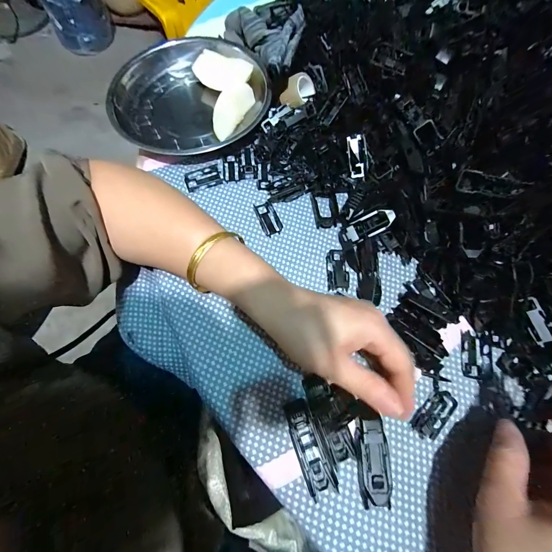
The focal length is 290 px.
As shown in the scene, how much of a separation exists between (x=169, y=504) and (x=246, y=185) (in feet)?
1.039

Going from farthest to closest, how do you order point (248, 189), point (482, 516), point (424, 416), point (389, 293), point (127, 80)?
point (127, 80), point (248, 189), point (389, 293), point (424, 416), point (482, 516)

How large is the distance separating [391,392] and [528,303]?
0.521ft

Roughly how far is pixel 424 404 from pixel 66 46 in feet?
8.400

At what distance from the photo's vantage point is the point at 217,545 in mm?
336

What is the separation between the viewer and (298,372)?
0.246 m

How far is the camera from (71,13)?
1.625 metres

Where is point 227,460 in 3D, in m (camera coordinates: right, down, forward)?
(-0.069, 0.262, 0.405)

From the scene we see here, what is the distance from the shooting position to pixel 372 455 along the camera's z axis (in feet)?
0.700

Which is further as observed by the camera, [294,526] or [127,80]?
[294,526]

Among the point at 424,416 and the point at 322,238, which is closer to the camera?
the point at 424,416

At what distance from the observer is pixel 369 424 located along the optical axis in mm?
220

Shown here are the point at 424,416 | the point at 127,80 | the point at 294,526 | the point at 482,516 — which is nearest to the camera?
the point at 482,516

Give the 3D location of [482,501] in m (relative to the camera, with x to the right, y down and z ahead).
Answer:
(0.125, 0.137, 0.173)

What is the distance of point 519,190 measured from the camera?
24.4 cm

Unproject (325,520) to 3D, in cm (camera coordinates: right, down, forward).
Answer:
(3.6, 17.8, 20.8)

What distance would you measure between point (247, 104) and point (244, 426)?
0.346 meters

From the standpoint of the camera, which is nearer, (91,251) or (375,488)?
(375,488)

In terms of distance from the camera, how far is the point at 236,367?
0.245 meters

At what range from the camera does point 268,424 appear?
0.230 metres

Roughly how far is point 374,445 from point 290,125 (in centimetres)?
31.6

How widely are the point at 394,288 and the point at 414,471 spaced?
0.150 meters

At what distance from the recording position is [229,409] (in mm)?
233
